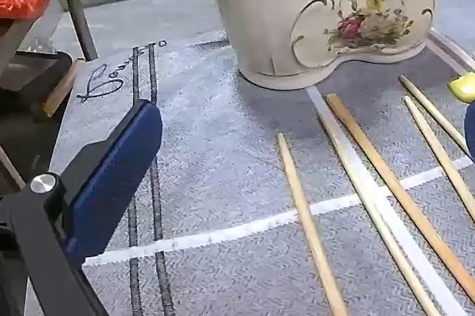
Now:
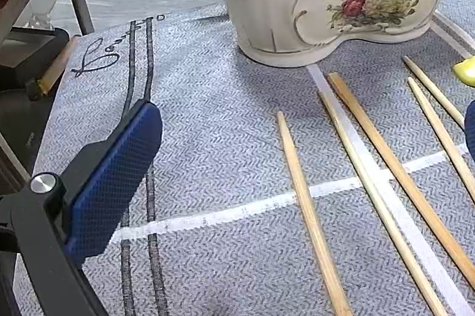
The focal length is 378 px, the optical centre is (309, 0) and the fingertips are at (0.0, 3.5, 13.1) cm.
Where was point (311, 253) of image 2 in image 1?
[313, 268]
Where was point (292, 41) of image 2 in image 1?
[291, 65]
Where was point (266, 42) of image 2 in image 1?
[266, 66]
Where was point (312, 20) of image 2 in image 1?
[309, 44]
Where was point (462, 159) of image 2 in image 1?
[458, 174]
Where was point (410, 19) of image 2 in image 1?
[406, 39]
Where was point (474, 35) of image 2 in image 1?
[469, 52]
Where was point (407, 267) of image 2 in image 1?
[405, 279]
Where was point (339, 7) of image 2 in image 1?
[335, 31]
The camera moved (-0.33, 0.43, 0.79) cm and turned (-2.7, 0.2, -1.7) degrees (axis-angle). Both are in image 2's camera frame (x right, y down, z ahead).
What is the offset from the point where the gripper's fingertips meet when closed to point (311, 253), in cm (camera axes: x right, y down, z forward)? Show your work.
Match in image 1: (313, 268)
Lens distortion: too large to triangulate
Estimated depth: about 13.9 cm
Right of the camera: about 0.1 cm
Down from the camera: about 11.1 cm
Offset = (right, down, depth) - fingertips = (0.1, 11.1, 13.9) - (0.0, 3.5, 13.1) = (0.1, 7.6, 0.8) cm
Between the fingers? no
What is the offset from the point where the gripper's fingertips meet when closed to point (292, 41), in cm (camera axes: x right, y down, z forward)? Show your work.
Match in image 1: (291, 65)
Lens distortion: small
Corrected for the turn = (291, 65) rotated by (2.7, -0.2, 1.7) degrees = (288, 46)
Disparity in y = 46 - 41 = 5 px, too small to triangulate
Estimated depth: about 24.6 cm
Right of the camera = (x - centre x) * depth / focal length = (292 - 309) * 24.6 / 378 = -1.1 cm
Down from the camera = (y - centre y) * depth / focal length = (41 - 0) * 24.6 / 378 = 2.7 cm
Offset = (right, down, depth) - fingertips = (-1.1, 2.7, 24.6) - (0.0, 3.5, 13.1) = (-1.1, -0.8, 11.5) cm
Between the fingers? no
